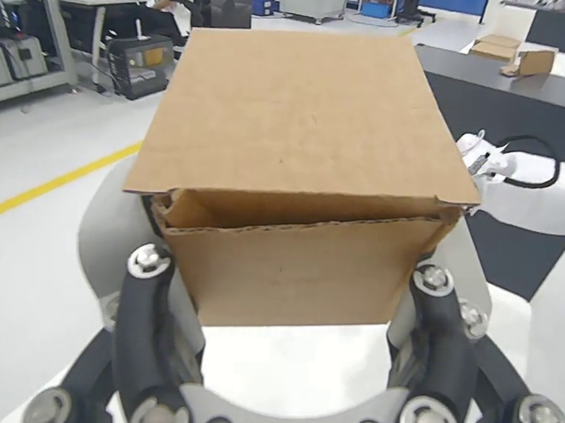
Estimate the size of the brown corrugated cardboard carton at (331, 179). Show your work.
Real size: about 7.9 cm
Edge pixels: (129, 174), (473, 184)
Size in pixels = sqrt((473 - 129)^2 + (184 - 174)^2) = 344 px
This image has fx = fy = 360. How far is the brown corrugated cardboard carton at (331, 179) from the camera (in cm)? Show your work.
Distance from the camera = focal length * real size / size in pixels = 360 * 7.9 / 344 = 8.3 cm
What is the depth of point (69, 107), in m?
2.802
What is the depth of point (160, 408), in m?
0.061
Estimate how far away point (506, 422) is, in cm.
7.3
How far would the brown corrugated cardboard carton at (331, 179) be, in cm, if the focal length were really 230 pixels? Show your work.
Distance from the camera = focal length * real size / size in pixels = 230 * 7.9 / 344 = 5.3 cm
